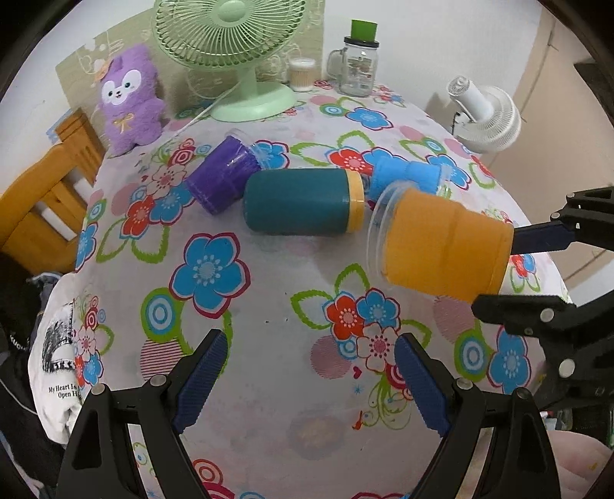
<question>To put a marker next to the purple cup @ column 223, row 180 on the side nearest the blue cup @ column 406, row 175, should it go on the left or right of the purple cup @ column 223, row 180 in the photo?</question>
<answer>right</answer>
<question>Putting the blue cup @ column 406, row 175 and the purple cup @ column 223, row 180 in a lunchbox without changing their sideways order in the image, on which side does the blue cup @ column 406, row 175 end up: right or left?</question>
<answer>right</answer>
